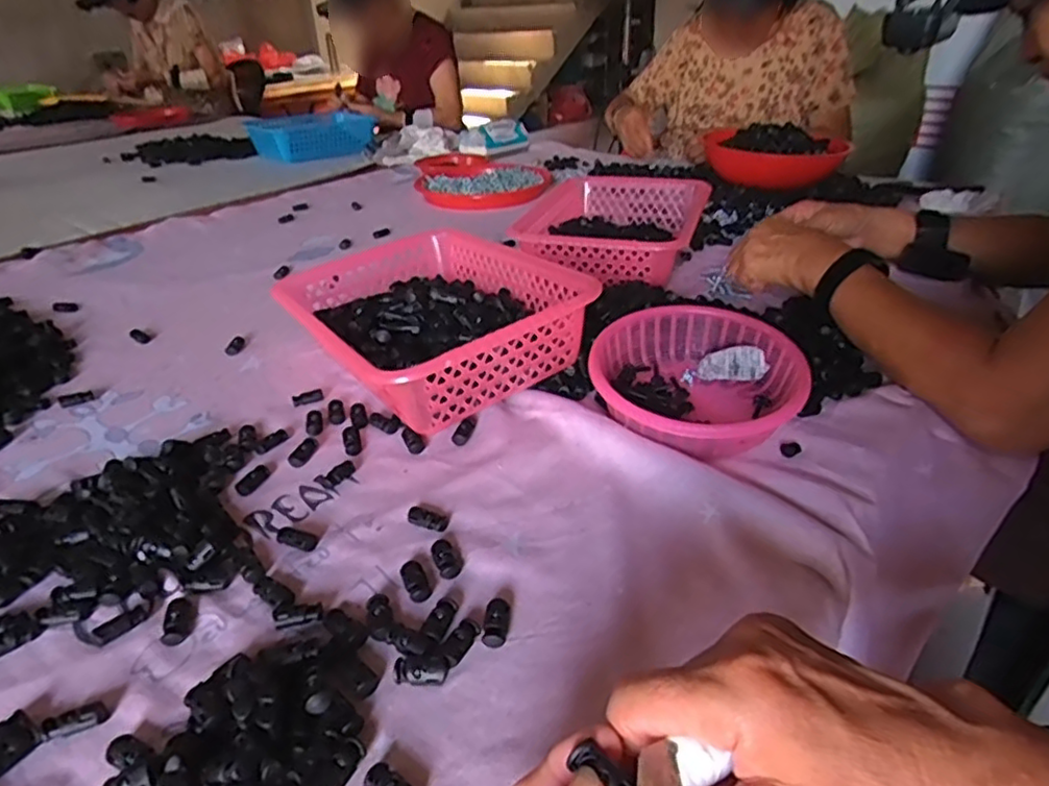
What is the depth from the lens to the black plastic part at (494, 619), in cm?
38.6
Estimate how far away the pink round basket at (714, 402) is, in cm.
55.1
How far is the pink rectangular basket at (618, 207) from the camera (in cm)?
88.5
